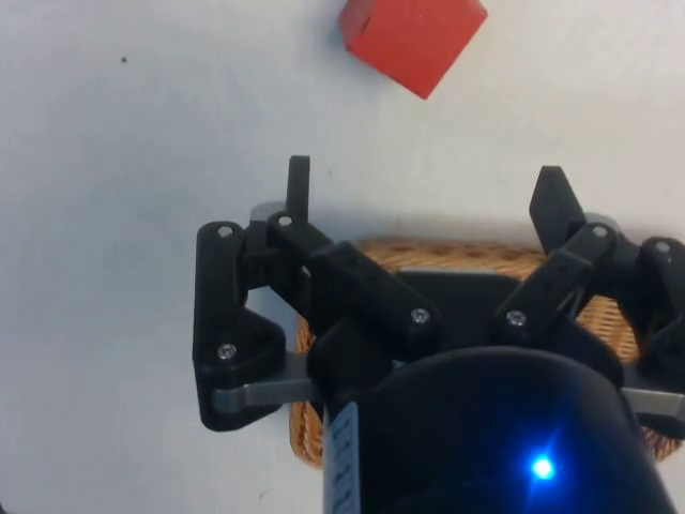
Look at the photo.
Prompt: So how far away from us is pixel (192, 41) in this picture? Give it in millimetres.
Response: 342 mm

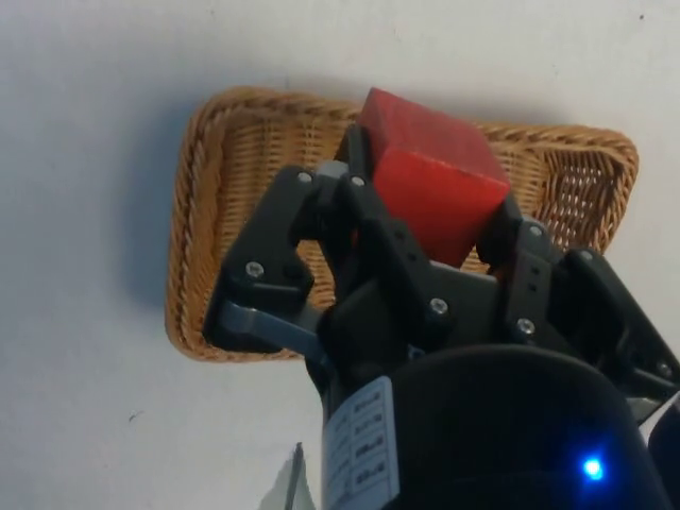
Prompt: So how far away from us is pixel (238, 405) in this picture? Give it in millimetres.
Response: 564 mm

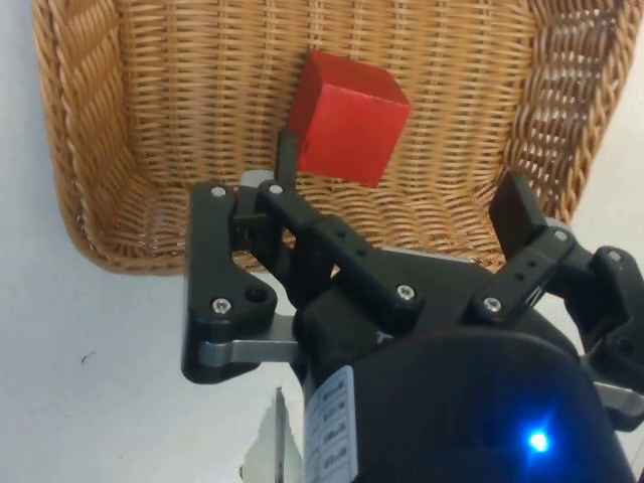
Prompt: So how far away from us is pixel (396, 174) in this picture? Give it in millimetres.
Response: 403 mm

